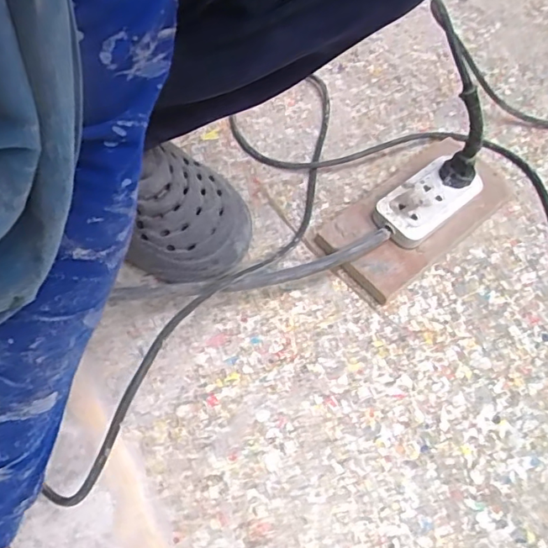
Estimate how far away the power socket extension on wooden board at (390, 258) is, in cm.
56.2
